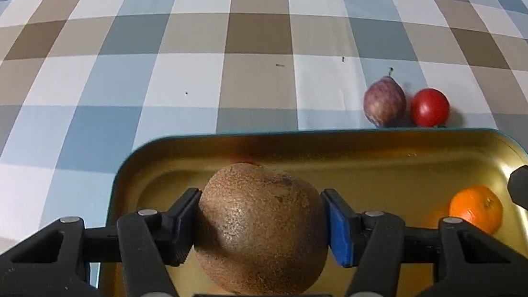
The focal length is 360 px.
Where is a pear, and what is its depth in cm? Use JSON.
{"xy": [384, 103], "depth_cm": 26.3}
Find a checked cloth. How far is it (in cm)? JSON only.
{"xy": [241, 2], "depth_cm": 38.3}
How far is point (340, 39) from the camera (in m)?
0.350
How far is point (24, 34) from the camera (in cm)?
35.1
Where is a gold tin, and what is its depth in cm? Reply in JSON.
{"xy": [356, 155], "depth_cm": 25.4}
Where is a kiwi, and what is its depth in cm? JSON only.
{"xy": [261, 232], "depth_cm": 11.5}
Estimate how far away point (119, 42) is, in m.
0.340
